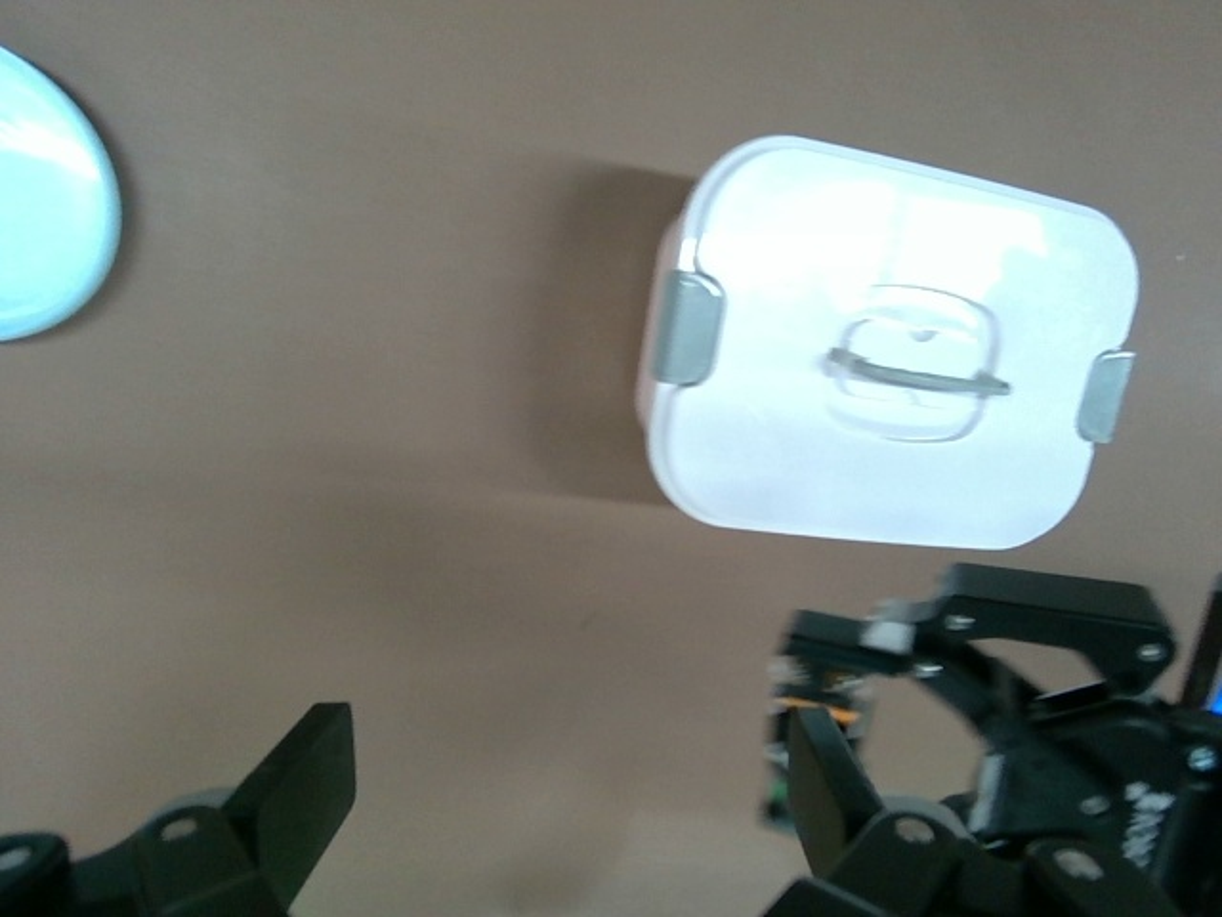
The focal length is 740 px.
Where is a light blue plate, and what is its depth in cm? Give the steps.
Pixel: (58, 172)
Opposite edges: (60, 90), (60, 321)
Size in the image = 321 - 90 = 231 px
True size ≈ 14.1 cm
Distance = focal length * true size / size in the image = 740 * 14.1 / 231 = 45.2 cm
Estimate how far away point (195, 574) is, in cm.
55.0
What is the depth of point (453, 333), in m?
0.551
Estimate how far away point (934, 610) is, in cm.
28.3
